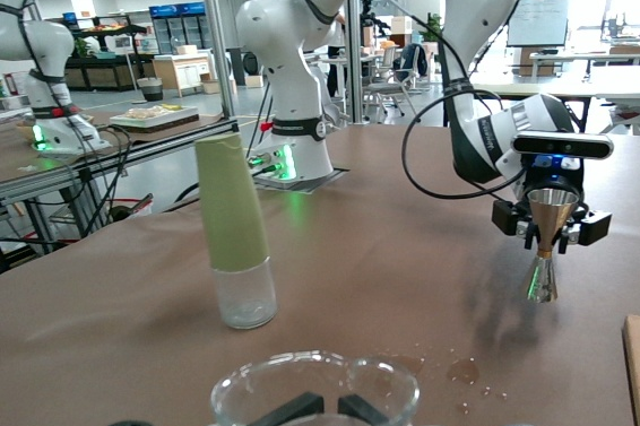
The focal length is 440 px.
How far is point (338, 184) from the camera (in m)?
1.04
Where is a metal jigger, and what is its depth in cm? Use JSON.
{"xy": [551, 205], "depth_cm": 45.1}
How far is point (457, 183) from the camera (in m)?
1.01
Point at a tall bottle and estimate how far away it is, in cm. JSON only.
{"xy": [230, 201], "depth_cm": 48.2}
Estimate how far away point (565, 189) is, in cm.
45.8
